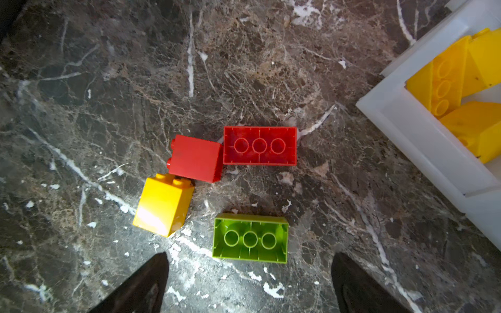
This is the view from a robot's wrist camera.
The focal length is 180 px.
To slide the green brick at column 249, row 237 horizontally in the image until it touches the square yellow brick at column 167, row 192, which way does the green brick at column 249, row 237 move, left or right? -> Left.
If a divider were set up midway between the green brick at column 249, row 237 and the square yellow brick at column 167, row 192, which compartment would the green brick at column 249, row 237 end up in, from the camera's view: left or right? -> Right.
